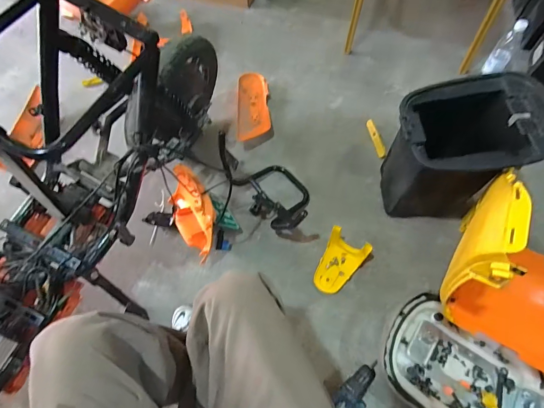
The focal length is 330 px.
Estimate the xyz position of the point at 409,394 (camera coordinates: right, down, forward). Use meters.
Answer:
(0.296, 0.409, 0.712)

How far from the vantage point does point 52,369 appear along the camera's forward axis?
39.1 centimetres

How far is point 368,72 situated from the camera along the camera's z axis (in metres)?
1.272

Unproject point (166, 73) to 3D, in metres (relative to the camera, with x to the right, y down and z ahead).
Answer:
(-0.252, -0.310, 0.788)

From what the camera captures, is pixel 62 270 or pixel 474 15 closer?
pixel 62 270

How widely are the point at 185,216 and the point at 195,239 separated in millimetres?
79

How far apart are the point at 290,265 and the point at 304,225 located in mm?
142

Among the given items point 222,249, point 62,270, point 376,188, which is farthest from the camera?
point 376,188

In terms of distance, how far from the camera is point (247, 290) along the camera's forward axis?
0.487 m

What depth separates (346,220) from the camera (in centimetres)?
97.0

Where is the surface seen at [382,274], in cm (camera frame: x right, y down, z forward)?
(30.1, 19.2, 89.8)

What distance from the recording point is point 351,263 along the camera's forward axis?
2.974 feet

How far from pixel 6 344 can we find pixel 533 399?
42.32 inches

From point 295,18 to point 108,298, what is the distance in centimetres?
129.4

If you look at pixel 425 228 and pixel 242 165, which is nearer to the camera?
pixel 425 228

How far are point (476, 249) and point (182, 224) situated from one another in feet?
2.295

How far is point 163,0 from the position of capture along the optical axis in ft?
4.690

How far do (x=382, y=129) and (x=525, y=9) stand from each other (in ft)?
2.820

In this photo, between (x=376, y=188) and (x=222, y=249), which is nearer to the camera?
(x=222, y=249)

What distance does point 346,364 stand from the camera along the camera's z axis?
80.9cm

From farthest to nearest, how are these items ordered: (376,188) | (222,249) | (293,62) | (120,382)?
1. (293,62)
2. (376,188)
3. (222,249)
4. (120,382)

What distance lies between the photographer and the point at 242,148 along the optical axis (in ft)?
3.626

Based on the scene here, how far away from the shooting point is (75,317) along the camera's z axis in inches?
17.08
